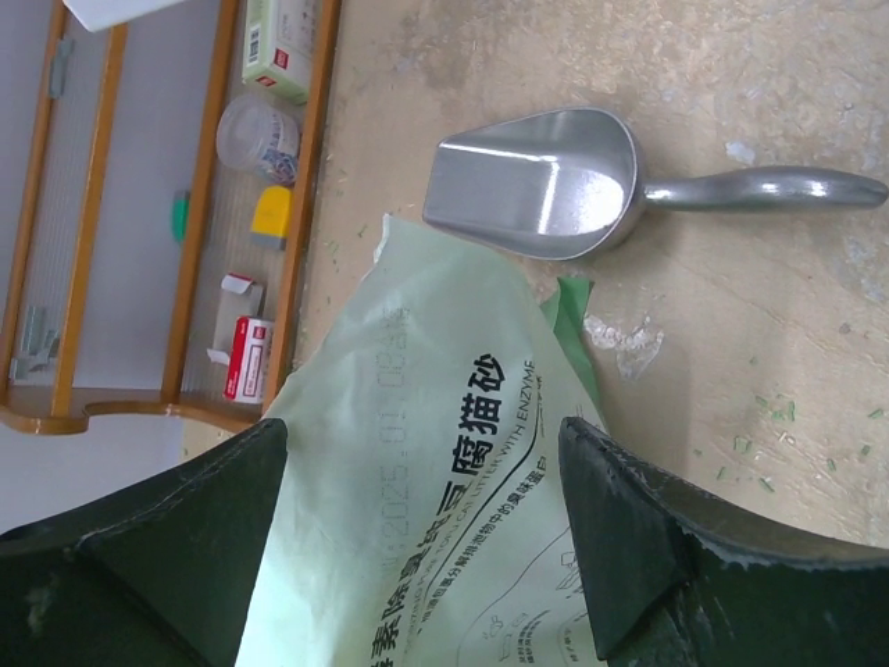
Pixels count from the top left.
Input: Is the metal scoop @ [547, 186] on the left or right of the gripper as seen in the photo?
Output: Right.
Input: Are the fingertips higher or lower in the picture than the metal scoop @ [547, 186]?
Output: Lower.
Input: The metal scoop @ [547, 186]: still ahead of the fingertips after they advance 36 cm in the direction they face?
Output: No.
